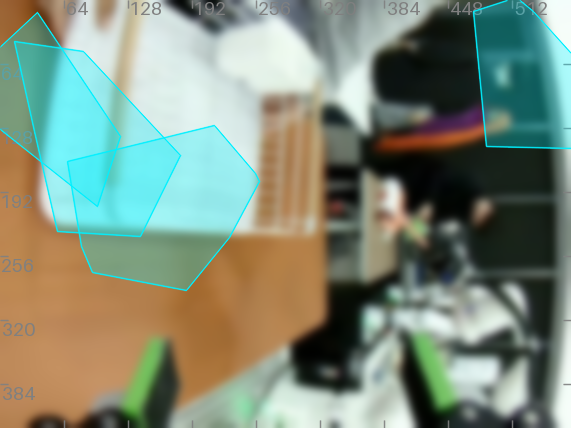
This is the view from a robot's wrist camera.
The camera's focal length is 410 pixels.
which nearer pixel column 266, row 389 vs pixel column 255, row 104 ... Pixel column 255, row 104.
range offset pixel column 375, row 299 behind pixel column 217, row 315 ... 142 cm.
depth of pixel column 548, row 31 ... 300 cm.
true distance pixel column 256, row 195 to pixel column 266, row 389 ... 56 cm.
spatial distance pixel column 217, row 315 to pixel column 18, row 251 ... 39 cm.
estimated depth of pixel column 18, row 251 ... 34 cm.
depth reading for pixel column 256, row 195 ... 80 cm.
